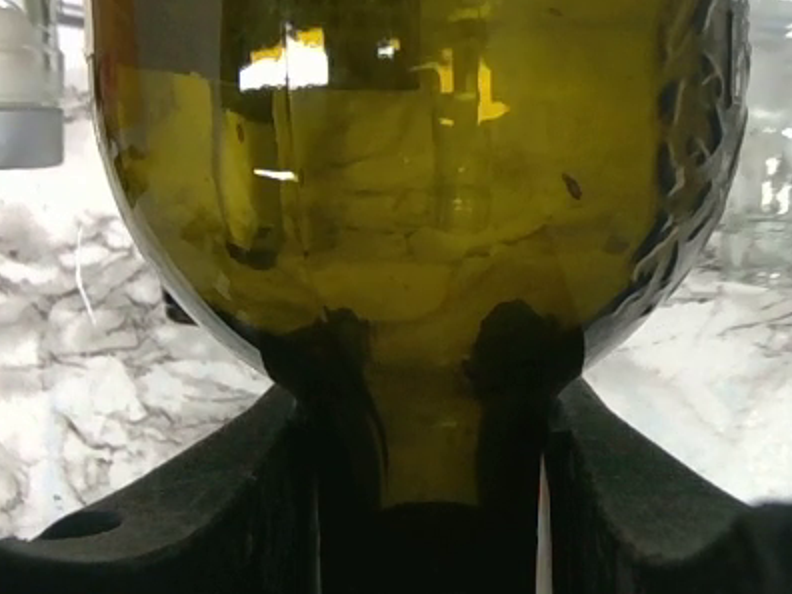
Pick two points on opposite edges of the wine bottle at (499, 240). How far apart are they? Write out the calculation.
True size ≈ 6.9 cm
Endpoints: (135, 240), (707, 240)
Size in the image = 707 - 135 = 572 px
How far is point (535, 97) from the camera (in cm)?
9.0
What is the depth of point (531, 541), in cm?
11.0
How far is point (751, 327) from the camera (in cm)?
30.5
